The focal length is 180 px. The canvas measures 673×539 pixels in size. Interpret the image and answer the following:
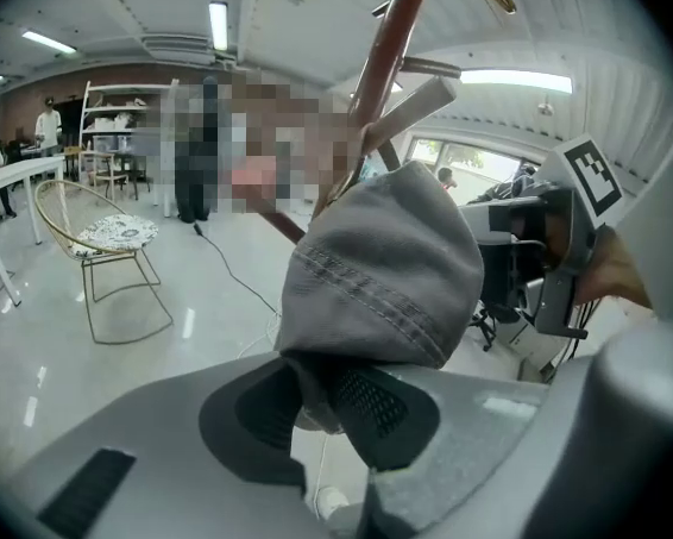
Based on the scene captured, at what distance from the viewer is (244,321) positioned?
1.001m

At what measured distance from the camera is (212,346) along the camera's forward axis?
78.5 centimetres

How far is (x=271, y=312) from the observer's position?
1.156 meters

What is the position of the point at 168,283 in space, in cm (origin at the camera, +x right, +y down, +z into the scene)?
(-114.9, 12.0, 93.4)

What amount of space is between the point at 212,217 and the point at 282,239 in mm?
1013

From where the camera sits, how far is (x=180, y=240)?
1327 mm

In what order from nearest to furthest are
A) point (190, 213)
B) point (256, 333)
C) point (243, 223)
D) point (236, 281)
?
point (256, 333)
point (236, 281)
point (190, 213)
point (243, 223)

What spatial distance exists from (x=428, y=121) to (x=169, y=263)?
16.442 ft

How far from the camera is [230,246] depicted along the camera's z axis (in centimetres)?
158.5

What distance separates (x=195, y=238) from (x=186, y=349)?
1227mm

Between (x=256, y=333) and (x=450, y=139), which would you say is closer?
(x=256, y=333)

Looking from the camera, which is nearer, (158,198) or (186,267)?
(186,267)

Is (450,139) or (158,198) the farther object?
(450,139)

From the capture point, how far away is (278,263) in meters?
1.668

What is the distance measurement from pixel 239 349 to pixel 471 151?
4636mm

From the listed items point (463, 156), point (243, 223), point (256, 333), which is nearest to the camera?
point (256, 333)

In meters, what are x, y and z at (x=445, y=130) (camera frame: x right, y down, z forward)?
(2.301, -2.784, 2.791)

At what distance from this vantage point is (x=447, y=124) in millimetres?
2680

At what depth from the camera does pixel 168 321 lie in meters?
0.748

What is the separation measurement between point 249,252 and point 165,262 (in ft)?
2.471

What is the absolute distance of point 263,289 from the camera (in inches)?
51.03

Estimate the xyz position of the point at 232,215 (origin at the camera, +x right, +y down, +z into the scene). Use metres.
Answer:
(-1.460, -0.746, 2.204)

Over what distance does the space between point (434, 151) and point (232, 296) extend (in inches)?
186.42
